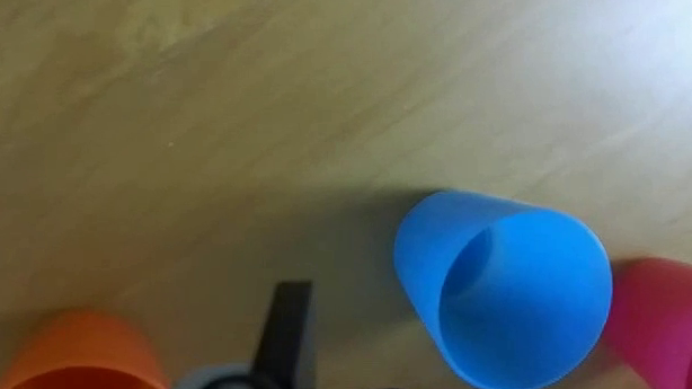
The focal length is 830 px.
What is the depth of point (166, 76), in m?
0.340
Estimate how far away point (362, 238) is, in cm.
38.5
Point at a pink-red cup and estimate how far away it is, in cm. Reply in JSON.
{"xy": [684, 320], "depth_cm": 36.7}
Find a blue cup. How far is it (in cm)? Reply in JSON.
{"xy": [504, 270], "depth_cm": 40.1}
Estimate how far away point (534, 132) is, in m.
0.398
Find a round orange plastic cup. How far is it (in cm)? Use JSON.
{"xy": [88, 360], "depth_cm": 29.2}
